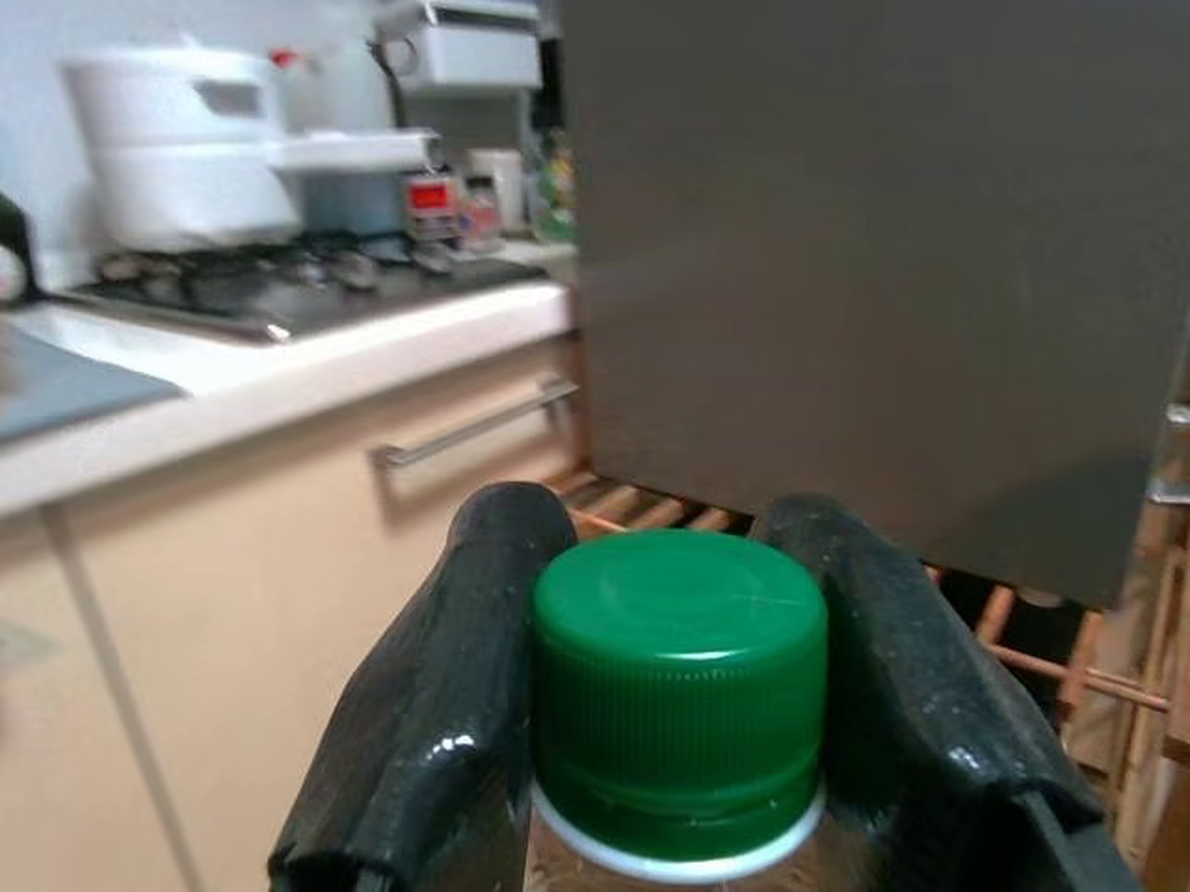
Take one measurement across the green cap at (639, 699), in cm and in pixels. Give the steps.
Physical size ≈ 2.5 cm
Opposite edges: (533, 697), (825, 705)
Apparent size = sqrt((825 - 533)^2 + (705 - 697)^2) = 292 px
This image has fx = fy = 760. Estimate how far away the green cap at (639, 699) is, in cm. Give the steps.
Depth = focal length * physical size / apparent size = 760 * 2.5 / 292 = 6.5 cm
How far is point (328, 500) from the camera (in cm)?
53.3
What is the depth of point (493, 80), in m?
0.97
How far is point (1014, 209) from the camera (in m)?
0.42
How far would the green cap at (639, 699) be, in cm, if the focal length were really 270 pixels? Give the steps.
Depth = focal length * physical size / apparent size = 270 * 2.5 / 292 = 2.3 cm
